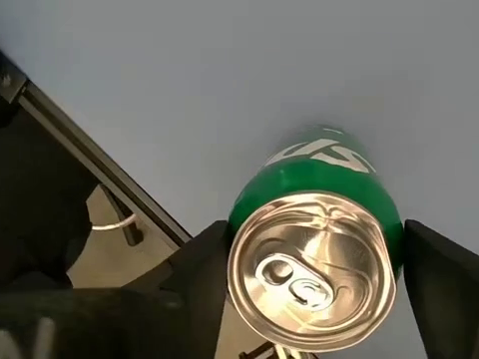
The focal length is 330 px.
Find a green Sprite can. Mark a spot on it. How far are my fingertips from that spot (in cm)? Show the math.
Where the fingertips would meet: pixel (314, 236), depth: about 10.9 cm
Green Sprite can: pixel (314, 264), depth: about 8.9 cm
Forward = object depth - fingertip depth = 8.9 - 10.9 = -2.0 cm
Right of the fingertips: about -0.2 cm
Down from the fingertips: about 0.4 cm
Distance = sqrt(forward^2 + right^2 + down^2) = sqrt((-2.0)^2 + (-0.2)^2 + 0.4^2) = 2.0 cm
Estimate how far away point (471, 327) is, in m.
0.065
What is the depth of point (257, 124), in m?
0.203
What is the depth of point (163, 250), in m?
0.239
